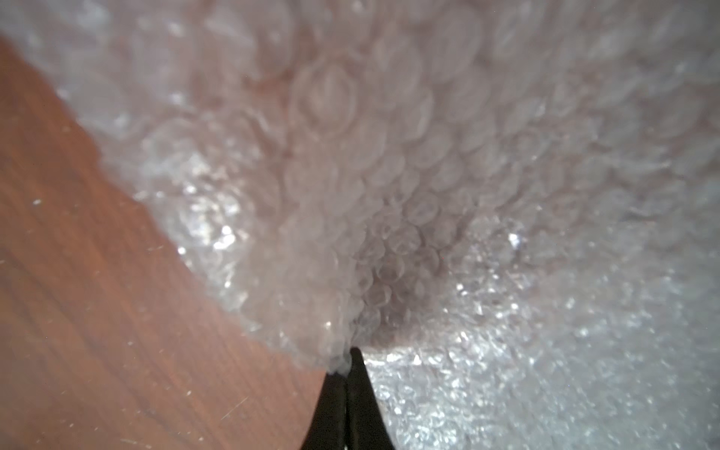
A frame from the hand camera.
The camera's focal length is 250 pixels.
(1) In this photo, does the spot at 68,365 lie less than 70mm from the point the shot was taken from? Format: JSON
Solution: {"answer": false}
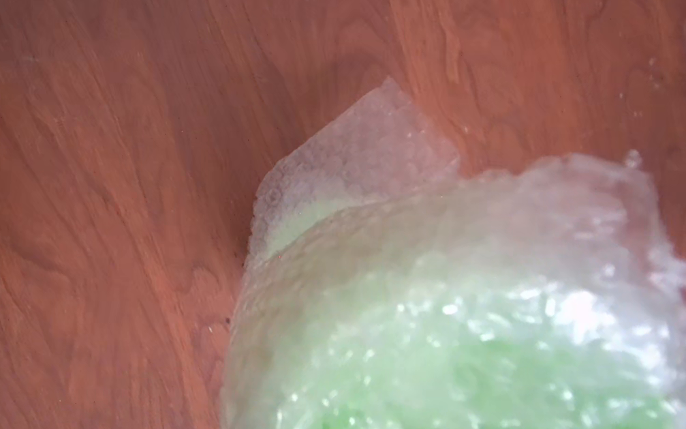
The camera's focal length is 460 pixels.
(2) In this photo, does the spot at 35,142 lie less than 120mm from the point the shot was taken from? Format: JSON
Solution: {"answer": false}
